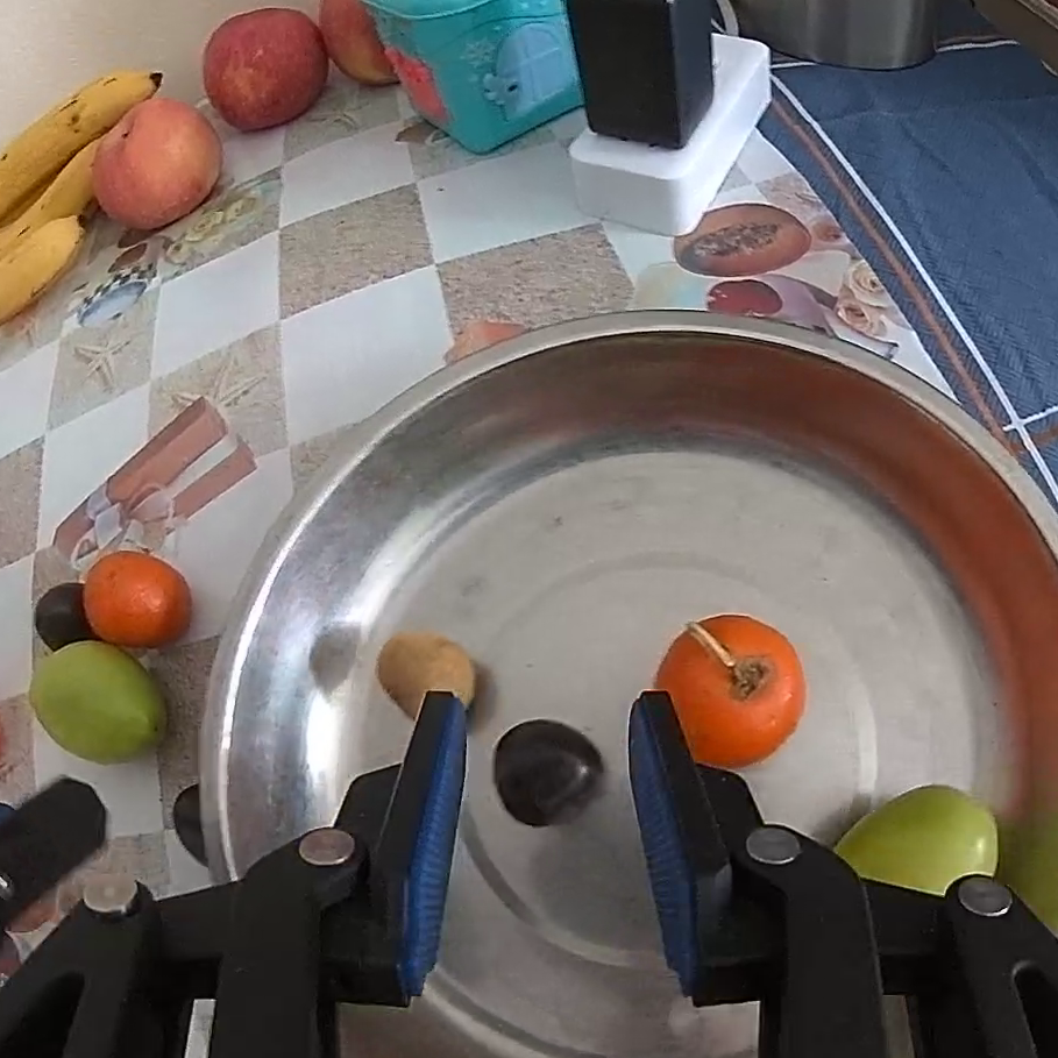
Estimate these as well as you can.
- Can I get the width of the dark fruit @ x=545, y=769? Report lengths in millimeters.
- 27mm or so.
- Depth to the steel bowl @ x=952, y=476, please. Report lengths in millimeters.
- It's 168mm away.
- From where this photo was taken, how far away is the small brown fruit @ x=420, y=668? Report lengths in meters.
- Roughly 0.182m from the viewpoint.
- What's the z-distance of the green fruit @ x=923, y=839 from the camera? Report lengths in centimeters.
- It's roughly 12.6cm from the lens.
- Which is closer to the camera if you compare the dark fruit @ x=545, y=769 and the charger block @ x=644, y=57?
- The nearer one is the dark fruit.
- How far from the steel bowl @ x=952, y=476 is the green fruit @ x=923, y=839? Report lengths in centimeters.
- It's about 9.5cm.
